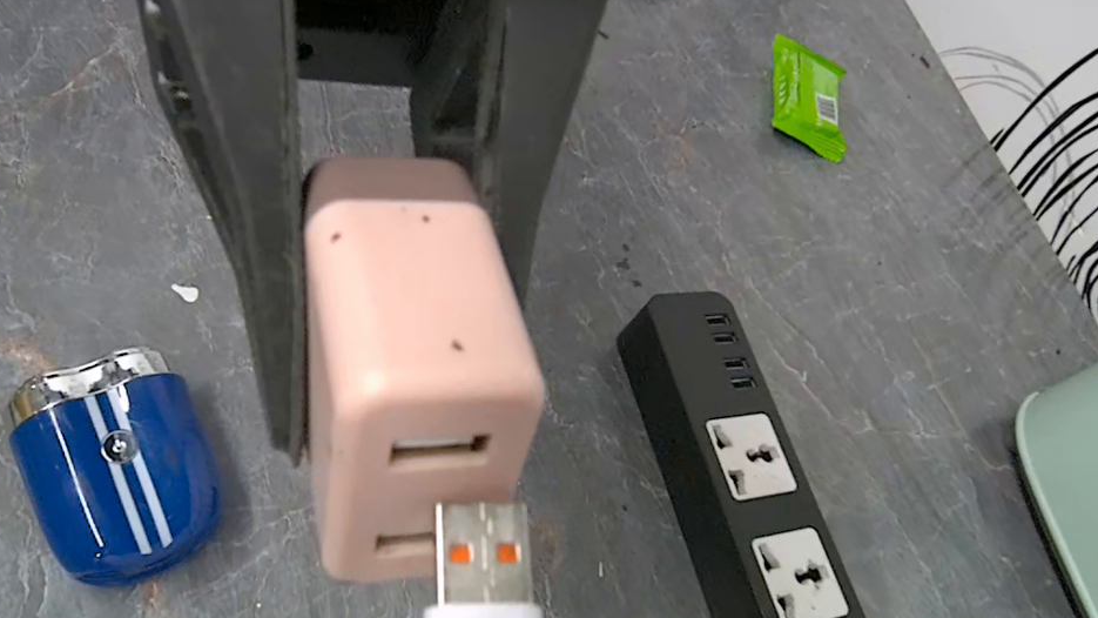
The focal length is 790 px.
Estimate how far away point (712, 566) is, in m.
0.33
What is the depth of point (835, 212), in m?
0.49
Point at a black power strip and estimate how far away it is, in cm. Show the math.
Position in the image: (779, 596)
Endpoints: (674, 508), (797, 457)
Apparent span = sqrt((797 - 674)**2 + (508 - 457)**2) = 133 px
True span ~ 5.7 cm
Depth = focal length * true span / apparent span = 790 * 5.7 / 133 = 33.9 cm
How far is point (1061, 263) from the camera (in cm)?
54.2
